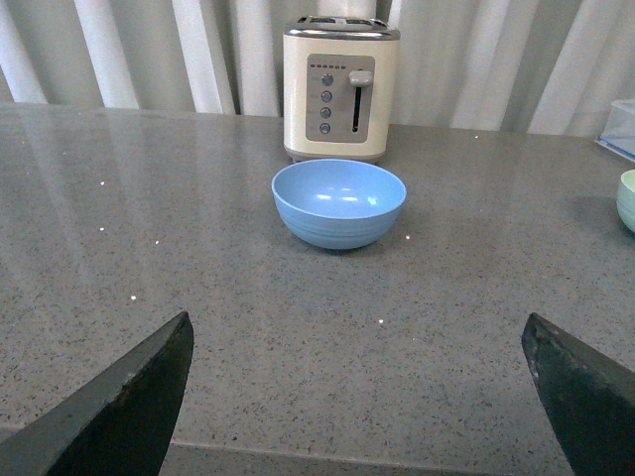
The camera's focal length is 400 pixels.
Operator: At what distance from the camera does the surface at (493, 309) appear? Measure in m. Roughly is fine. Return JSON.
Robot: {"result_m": 0.33}
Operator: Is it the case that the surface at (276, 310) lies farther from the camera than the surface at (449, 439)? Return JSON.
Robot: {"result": true}
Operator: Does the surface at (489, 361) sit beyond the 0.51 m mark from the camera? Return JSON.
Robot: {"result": false}
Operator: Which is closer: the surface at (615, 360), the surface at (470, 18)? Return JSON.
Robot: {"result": "surface at (615, 360)"}
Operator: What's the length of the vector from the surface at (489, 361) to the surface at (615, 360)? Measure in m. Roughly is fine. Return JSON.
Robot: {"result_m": 0.09}
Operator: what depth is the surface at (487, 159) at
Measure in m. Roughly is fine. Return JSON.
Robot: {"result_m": 0.65}
